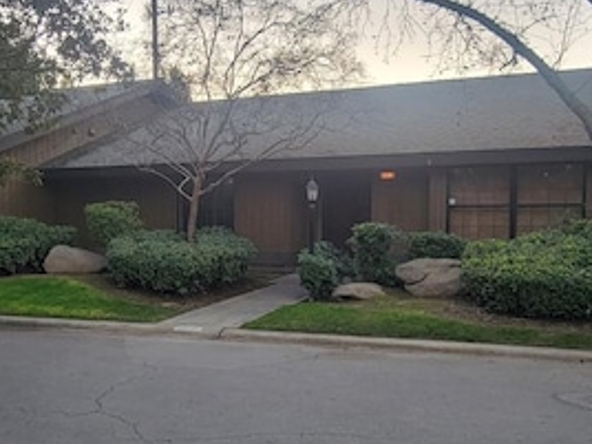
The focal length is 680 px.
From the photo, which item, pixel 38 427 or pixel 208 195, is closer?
pixel 38 427

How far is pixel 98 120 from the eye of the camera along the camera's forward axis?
19748 mm

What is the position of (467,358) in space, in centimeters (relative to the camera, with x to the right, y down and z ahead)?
(197, 158, 768)

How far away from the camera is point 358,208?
16.7 metres

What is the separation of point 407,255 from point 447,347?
180 inches

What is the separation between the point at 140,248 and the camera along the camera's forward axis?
12.2 metres

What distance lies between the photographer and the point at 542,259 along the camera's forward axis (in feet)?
30.1

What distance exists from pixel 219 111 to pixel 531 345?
998 centimetres

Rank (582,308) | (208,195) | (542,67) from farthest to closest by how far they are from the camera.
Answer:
(208,195), (542,67), (582,308)

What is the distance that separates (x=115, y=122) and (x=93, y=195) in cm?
248

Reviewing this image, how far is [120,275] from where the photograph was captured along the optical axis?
12.3 m

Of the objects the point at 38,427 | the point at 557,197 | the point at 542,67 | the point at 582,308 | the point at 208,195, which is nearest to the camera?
the point at 38,427

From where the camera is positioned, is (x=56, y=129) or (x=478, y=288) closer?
(x=478, y=288)

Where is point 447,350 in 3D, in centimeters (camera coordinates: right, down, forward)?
(181, 153, 799)

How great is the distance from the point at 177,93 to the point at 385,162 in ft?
15.1

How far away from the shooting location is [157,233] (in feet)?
46.0

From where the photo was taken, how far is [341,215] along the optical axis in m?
16.8

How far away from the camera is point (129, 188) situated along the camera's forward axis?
18.1m

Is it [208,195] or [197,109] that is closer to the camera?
[197,109]

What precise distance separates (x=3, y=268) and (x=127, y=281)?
130 inches

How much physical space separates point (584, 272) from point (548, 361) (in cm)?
160

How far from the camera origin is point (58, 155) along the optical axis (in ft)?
60.8

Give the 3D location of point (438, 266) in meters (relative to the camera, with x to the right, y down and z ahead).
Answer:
(2.35, 0.74, 11.12)
